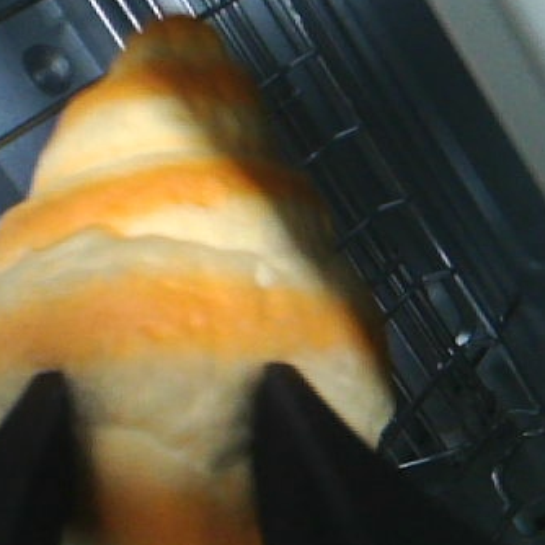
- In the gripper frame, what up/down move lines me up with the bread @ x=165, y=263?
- Up 0.8 in
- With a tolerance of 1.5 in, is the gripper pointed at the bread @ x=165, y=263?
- Yes
